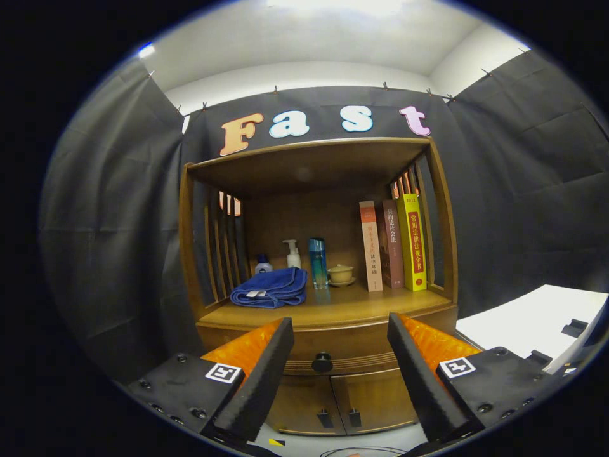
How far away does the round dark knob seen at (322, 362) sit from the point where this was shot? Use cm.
around 29.6 centimeters
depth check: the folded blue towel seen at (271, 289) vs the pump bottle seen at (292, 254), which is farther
the pump bottle
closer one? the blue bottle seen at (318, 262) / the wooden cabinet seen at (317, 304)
the wooden cabinet
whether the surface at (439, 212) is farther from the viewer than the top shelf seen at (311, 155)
no
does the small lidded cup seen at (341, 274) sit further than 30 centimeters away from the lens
yes
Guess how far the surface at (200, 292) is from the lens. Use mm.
around 427 millimeters
